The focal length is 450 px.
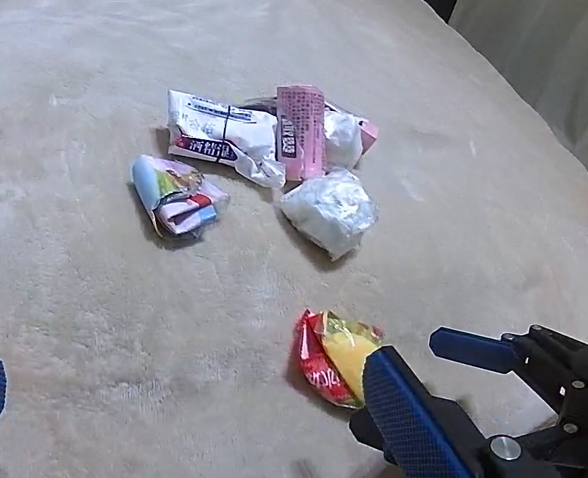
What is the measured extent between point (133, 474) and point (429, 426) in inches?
5.72

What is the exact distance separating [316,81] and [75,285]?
0.34 meters

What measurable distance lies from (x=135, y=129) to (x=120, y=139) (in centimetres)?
1.7

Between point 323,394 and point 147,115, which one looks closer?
point 323,394

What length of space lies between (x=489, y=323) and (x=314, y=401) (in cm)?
18.6

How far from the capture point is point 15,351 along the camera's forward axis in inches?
6.47

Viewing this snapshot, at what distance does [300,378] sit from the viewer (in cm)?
24.1

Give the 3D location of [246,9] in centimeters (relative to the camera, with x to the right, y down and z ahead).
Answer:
(-4.6, -28.4, 50.6)

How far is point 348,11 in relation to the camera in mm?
712

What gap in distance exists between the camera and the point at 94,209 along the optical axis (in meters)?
0.22

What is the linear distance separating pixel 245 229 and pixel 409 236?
142mm

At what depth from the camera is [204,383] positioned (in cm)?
20.9

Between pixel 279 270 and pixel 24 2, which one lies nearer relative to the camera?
pixel 279 270

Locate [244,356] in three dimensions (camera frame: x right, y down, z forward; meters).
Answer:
(-0.024, 0.061, 0.228)

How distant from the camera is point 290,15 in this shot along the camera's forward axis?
55.0 centimetres

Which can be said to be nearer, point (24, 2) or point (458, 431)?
point (458, 431)

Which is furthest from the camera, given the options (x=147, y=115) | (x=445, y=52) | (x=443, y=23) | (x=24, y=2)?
(x=443, y=23)

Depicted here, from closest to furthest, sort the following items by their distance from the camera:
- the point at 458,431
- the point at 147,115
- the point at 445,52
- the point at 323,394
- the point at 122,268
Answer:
the point at 458,431 → the point at 122,268 → the point at 323,394 → the point at 147,115 → the point at 445,52

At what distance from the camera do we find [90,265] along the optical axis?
202mm

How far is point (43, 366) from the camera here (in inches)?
6.65

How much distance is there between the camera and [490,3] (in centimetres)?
175.0

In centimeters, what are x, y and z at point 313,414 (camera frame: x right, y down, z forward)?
(1.4, 9.6, 23.6)

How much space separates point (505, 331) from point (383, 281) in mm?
145
